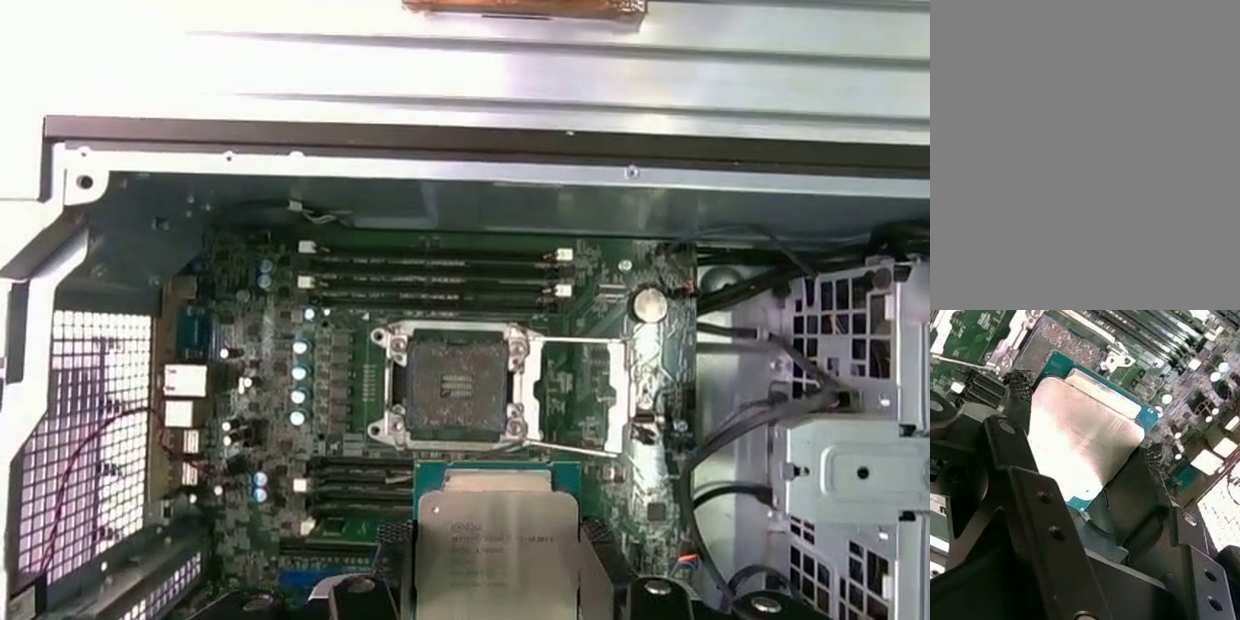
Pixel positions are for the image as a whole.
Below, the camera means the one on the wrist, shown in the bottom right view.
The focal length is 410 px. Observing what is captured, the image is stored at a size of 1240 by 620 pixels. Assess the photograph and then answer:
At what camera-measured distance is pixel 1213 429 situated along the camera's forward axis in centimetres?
35.7

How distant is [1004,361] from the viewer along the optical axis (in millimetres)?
316

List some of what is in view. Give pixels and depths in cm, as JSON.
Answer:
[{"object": "cpu", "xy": [1085, 438], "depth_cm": 14.8}]

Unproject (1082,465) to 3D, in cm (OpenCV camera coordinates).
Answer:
(-0.1, 0.0, 15.5)

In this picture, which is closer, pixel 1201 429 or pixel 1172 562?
pixel 1172 562

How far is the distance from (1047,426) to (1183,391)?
0.23 metres

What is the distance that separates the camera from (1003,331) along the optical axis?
0.31 metres

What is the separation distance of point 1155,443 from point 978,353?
172 millimetres

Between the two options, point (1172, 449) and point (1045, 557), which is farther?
point (1172, 449)

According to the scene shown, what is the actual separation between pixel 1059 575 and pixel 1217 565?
0.05 metres

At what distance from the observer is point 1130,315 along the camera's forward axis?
310 millimetres

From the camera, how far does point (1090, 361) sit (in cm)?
32.6

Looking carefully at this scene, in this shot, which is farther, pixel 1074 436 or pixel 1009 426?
pixel 1074 436

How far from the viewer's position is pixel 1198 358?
0.32 m

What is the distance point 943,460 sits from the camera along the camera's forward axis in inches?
3.96

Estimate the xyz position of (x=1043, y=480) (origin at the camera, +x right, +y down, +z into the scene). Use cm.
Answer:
(-0.9, 0.3, 9.2)

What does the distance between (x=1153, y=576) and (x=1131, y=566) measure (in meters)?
0.02

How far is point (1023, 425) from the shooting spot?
120 mm
